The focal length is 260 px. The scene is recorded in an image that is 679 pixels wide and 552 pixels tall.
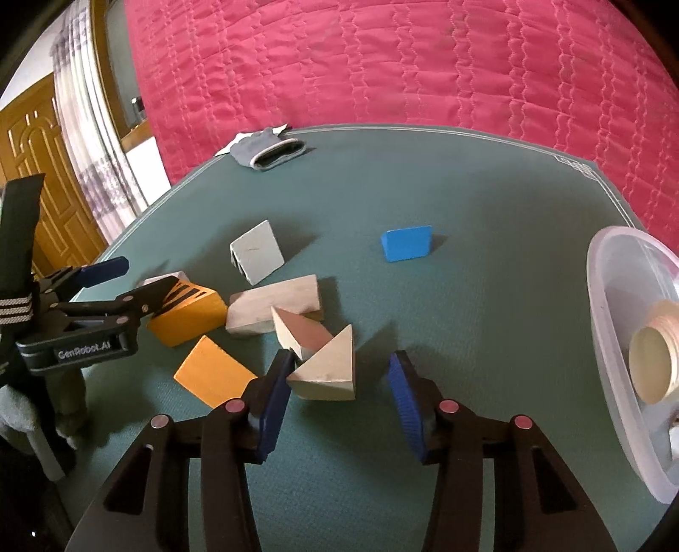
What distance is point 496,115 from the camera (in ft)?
1.077

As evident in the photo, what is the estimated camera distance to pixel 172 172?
0.710m

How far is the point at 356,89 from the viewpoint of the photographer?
390 mm

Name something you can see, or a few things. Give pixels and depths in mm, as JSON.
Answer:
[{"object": "plain wooden wedge", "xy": [325, 374], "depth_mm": 101}]

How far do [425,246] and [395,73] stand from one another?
0.401 m

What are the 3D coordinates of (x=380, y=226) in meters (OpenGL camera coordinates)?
(0.032, 0.048, -0.204)

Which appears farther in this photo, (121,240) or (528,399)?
(121,240)

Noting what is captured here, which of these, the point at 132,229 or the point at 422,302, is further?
the point at 132,229

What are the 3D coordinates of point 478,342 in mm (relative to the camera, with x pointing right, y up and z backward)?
(75, -30, -126)

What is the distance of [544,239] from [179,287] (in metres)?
0.281

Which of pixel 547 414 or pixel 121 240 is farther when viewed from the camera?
pixel 121 240

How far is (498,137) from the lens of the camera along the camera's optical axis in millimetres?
336

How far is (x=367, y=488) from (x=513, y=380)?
88mm

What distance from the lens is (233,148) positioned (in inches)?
16.46

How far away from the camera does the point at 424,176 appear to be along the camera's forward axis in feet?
0.831

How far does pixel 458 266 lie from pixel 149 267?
29.7cm

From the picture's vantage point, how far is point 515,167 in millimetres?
255

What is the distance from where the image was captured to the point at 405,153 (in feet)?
0.995
